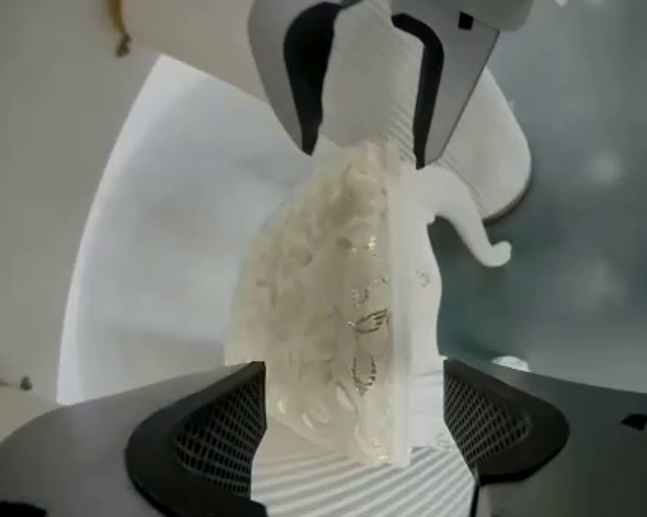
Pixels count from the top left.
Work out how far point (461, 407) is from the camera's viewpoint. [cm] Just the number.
6.4
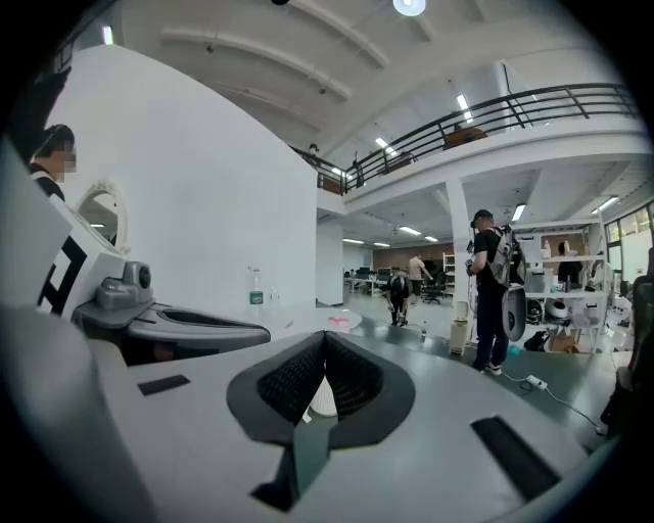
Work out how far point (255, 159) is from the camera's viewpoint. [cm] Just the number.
102.1
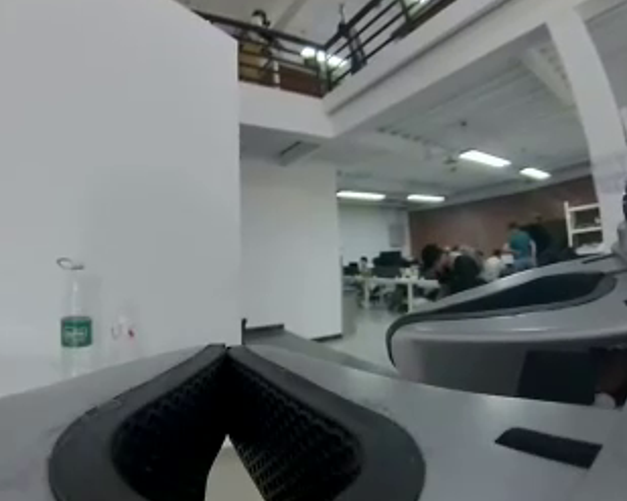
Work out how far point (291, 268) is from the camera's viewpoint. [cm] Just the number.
429.9
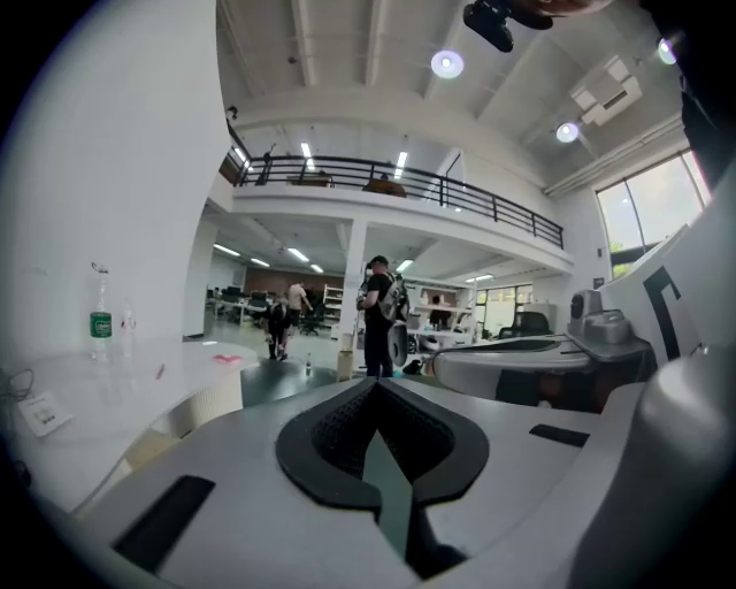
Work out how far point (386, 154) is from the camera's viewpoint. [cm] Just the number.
421.5
